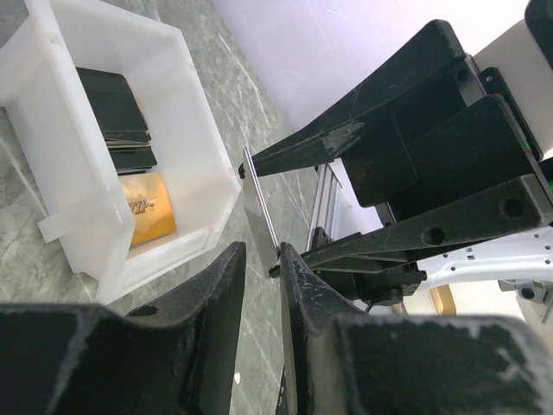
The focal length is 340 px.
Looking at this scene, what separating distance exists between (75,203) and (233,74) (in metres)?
0.36

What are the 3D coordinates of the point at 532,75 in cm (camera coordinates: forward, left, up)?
(14.6, -11.2, 5.8)

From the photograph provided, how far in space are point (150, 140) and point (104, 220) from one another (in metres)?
0.13

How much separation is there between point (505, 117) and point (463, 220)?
4.8 centimetres

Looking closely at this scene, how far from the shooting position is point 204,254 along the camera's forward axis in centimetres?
12.4

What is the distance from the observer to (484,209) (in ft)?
0.47

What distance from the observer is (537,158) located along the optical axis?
0.15m

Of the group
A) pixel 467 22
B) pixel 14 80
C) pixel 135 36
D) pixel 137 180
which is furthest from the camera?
pixel 467 22

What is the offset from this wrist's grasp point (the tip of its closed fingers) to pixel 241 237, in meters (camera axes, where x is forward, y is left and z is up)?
(0.250, 0.041, -0.014)

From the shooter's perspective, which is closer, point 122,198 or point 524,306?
point 122,198

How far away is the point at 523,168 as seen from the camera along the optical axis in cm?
14.4

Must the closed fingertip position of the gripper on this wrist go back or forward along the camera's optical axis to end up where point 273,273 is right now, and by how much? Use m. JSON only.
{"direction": "forward", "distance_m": 0.026}

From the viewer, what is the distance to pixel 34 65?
0.607 feet

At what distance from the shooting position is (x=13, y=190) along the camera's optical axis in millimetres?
210

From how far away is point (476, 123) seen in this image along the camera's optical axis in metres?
0.15

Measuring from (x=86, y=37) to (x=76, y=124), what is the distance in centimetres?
8.8

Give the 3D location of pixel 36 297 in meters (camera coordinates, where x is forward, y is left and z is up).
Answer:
(0.204, 0.146, -0.054)

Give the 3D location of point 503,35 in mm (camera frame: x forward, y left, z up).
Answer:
(152, -103, 79)

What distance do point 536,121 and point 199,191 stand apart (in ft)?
0.76

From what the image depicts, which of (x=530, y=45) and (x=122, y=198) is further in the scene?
(x=122, y=198)

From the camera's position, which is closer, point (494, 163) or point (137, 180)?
point (494, 163)

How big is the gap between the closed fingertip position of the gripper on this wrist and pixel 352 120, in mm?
79

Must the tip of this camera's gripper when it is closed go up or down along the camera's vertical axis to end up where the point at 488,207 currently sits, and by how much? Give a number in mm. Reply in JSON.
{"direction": "up", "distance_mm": 20}

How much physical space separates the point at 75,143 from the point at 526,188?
0.22m

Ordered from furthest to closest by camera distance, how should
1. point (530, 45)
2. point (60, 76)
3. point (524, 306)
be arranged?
point (524, 306) → point (60, 76) → point (530, 45)

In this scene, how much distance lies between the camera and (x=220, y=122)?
0.43 meters

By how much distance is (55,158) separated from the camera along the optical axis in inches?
7.93
